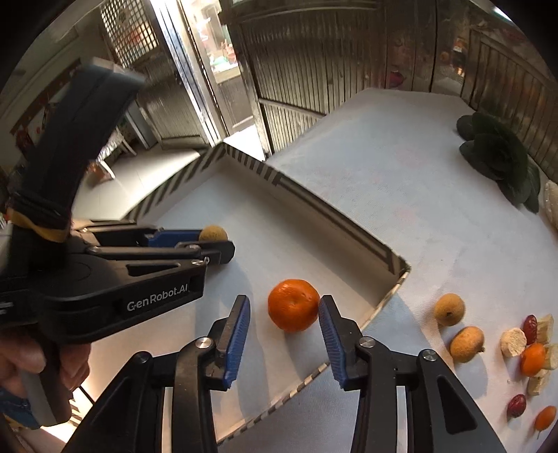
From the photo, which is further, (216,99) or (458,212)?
(216,99)

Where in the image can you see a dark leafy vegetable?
(499,160)

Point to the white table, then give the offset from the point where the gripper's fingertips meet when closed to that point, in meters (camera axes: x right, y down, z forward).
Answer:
(401, 174), offset (0.130, -0.115, 0.068)

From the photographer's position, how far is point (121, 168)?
81.13 inches

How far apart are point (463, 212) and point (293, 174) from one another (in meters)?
0.19

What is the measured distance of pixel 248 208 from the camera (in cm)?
20.3

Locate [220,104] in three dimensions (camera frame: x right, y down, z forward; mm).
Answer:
(-507, -1217, 1484)

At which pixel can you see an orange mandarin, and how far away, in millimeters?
(294,310), 122 millimeters

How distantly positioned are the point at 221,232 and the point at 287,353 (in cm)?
10.7

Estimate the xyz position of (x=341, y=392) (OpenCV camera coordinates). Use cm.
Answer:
(4.0, 9.7, 11.6)

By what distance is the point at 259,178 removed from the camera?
203 millimetres

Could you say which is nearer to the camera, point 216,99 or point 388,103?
point 388,103

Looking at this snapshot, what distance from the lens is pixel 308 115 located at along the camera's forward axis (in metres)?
0.72

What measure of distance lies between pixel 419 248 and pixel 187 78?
70.69 inches

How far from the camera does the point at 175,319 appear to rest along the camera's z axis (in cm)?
16.0

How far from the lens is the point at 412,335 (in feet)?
0.41

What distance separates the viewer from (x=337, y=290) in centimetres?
15.1

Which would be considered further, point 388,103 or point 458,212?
point 388,103

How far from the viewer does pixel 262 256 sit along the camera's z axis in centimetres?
17.5

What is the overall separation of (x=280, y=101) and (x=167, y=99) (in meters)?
1.31
